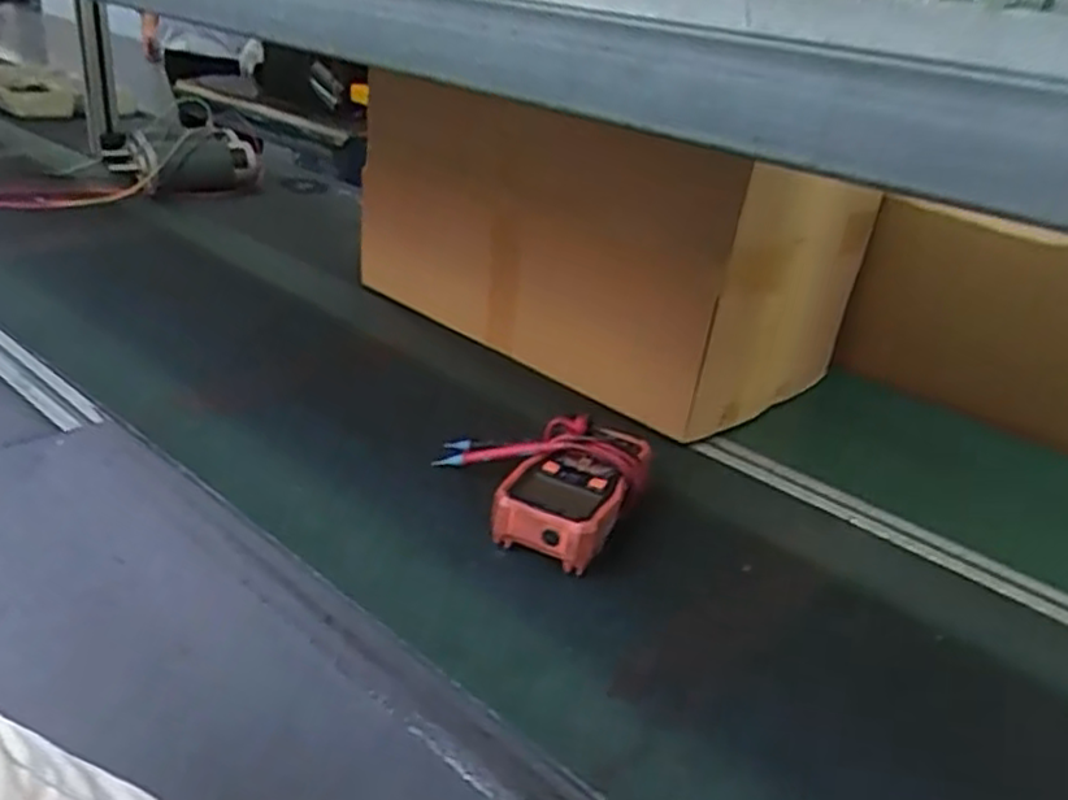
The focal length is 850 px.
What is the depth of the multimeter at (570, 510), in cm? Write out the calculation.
Endpoints: (633, 435), (564, 572)
Physical span ≈ 13.1 cm
Span in pixels = √((633 − 564)² + (572 − 435)²) = 153 px
Distance = focal length × physical span / span in pixels = 850 × 13.1 / 153 = 72.8 cm
